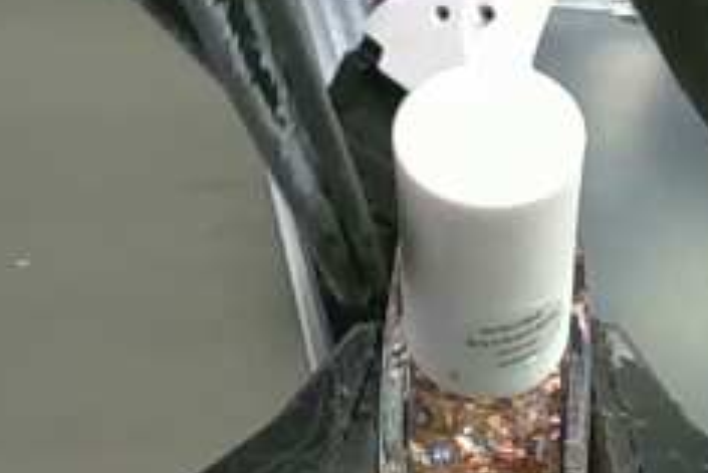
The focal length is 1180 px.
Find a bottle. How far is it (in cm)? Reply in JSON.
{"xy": [486, 332], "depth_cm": 10.2}
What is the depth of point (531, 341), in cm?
10.4
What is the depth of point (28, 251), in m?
0.575
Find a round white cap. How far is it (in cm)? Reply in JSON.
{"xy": [486, 137], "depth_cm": 9.3}
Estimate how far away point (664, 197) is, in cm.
75.1
